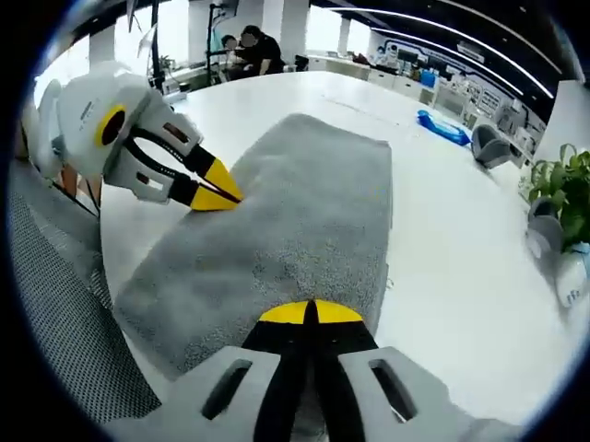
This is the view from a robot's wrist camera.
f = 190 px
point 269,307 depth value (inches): 4.6
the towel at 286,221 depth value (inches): 6.3
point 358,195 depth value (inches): 7.5
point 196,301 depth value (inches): 4.5
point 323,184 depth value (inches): 7.6
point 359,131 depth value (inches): 13.0
